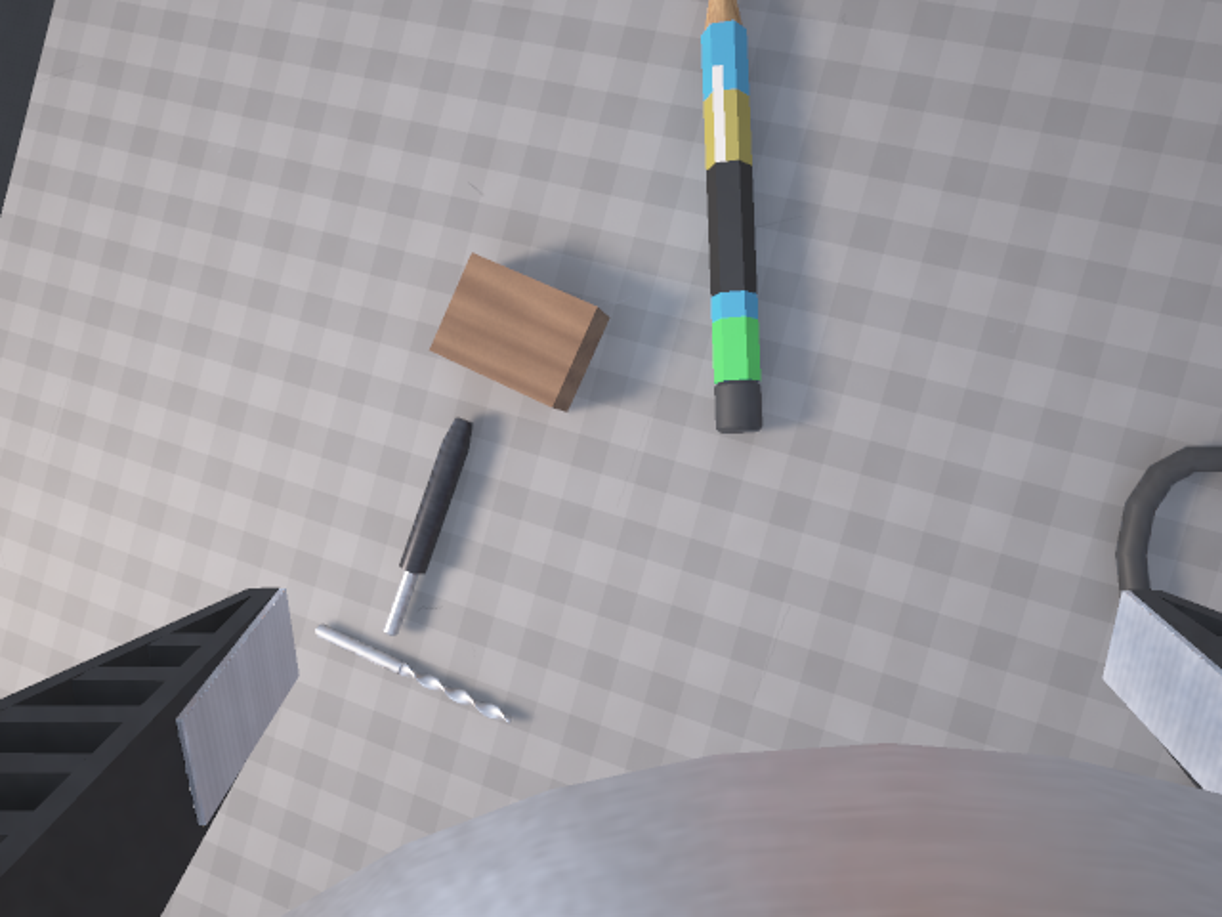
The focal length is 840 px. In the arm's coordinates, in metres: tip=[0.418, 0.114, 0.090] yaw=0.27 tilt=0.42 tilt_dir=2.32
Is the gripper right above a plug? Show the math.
Plug: pixel (430, 518)
Spot straight below the gripper: (745, 563)
Offset right in the picture ≈ -0.079 m
Offset up in the picture ≈ 0.010 m
Picture right, in the arm's axes = (cos(yaw), sin(yaw)) = (cos(0.27), sin(0.27)) = (0.964, 0.267)
Picture up, in the arm's axes = (-sin(yaw), cos(yaw)) = (-0.267, 0.964)
Move = offset right * picture right + offset up * picture up = -0.079 * (0.964, 0.267) + 0.010 * (-0.267, 0.964) = (-0.079, -0.011) m
New position = tip + move = (0.418, 0.114) + (-0.079, -0.011) = (0.339, 0.103) m
Distance to move = sqrt((-0.079)^2 + (-0.011)^2) = 0.080 m
Lined up (within 0.02 m)? 0.080 >= 0.02, so no
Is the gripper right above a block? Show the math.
Block: pixel (520, 333)
Spot straight below the gripper: (745, 563)
Offset right in the picture ≈ -0.053 m
Offset up in the picture ≈ 0.056 m
Picture right, in the arm's axes = (cos(yaw), sin(yaw)) = (cos(0.27), sin(0.27)) = (0.964, 0.267)
Picture up, in the arm's axes = (-sin(yaw), cos(yaw)) = (-0.267, 0.964)
Move = offset right * picture right + offset up * picture up = -0.053 * (0.964, 0.267) + 0.056 * (-0.267, 0.964) = (-0.066, 0.040) m
New position = tip + move = (0.418, 0.114) + (-0.066, 0.040) = (0.352, 0.154) m
Distance to move = sqrt((-0.066)^2 + 0.040^2) = 0.077 m
Lined up (within 0.02 m)? 0.077 >= 0.02, so no
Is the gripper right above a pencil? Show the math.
Pencil: pixel (730, 220)
Spot straight below the gripper: (745, 563)
Offset right in the picture ≈ -0.003 m
Offset up in the picture ≈ 0.081 m
Picture right, in the arm's axes = (cos(yaw), sin(yaw)) = (cos(0.27), sin(0.27)) = (0.964, 0.267)
Picture up, in the arm's axes = (-sin(yaw), cos(yaw)) = (-0.267, 0.964)
Move = offset right * picture right + offset up * picture up = -0.003 * (0.964, 0.267) + 0.081 * (-0.267, 0.964) = (-0.025, 0.077) m
New position = tip + move = (0.418, 0.114) + (-0.025, 0.077) = (0.393, 0.191) m
Distance to move = sqrt((-0.025)^2 + 0.077^2) = 0.081 m
Lined up (within 0.02 m)? 0.081 >= 0.02, so no
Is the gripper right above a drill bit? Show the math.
Drill bit: pixel (407, 671)
Spot straight below the gripper: (745, 563)
Offset right in the picture ≈ -0.087 m
Offset up in the picture ≈ -0.029 m
Picture right, in the arm's axes = (cos(yaw), sin(yaw)) = (cos(0.27), sin(0.27)) = (0.964, 0.267)
Picture up, in the arm's axes = (-sin(yaw), cos(yaw)) = (-0.267, 0.964)
Move = offset right * picture right + offset up * picture up = -0.087 * (0.964, 0.267) + (-0.029) * (-0.267, 0.964) = (-0.076, -0.051) m
New position = tip + move = (0.418, 0.114) + (-0.076, -0.051) = (0.342, 0.063) m
Distance to move = sqrt((-0.076)^2 + (-0.051)^2) = 0.092 m
Lined up (within 0.02 m)? 0.092 >= 0.02, so no
